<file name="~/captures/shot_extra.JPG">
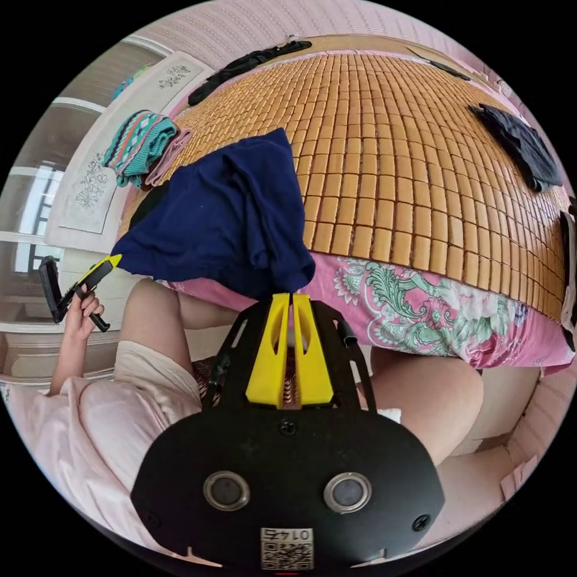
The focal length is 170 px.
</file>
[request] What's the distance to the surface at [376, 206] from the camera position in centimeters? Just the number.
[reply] 18
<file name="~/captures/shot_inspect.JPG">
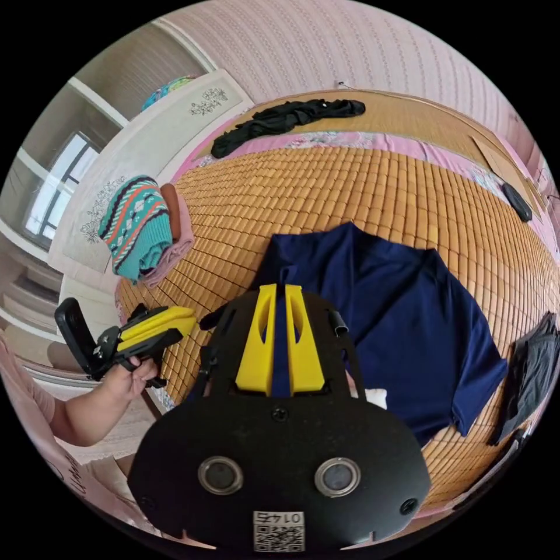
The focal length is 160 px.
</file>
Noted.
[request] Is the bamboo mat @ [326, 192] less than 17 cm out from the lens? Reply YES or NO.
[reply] NO.
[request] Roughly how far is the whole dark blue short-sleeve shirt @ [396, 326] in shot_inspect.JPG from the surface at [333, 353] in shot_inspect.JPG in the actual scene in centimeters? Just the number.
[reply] 20
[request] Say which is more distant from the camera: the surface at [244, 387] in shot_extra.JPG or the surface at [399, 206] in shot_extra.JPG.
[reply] surface at [399, 206] in shot_extra.JPG
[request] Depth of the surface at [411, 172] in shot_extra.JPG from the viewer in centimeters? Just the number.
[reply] 16
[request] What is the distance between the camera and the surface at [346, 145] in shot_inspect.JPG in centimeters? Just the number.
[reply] 35
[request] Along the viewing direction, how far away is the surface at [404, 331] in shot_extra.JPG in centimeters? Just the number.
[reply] 17
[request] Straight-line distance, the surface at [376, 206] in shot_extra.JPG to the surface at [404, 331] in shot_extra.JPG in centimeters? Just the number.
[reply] 16
